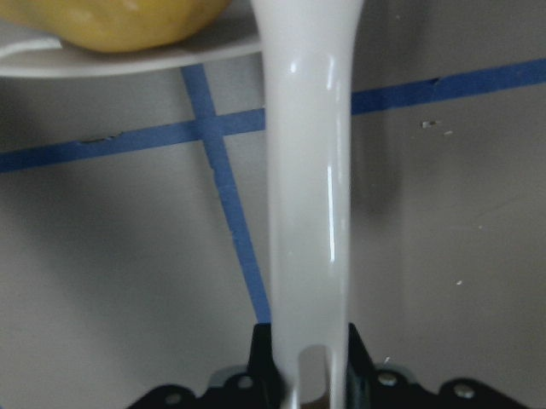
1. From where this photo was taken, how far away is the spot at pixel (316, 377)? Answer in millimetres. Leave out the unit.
120
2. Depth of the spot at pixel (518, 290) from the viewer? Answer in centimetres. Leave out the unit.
21.5
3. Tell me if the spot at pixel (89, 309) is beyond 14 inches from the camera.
No
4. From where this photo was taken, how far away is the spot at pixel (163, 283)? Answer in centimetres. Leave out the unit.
23.0
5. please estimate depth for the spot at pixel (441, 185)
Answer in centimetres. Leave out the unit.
18.5
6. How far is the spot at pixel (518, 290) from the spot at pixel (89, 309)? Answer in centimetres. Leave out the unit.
25.1
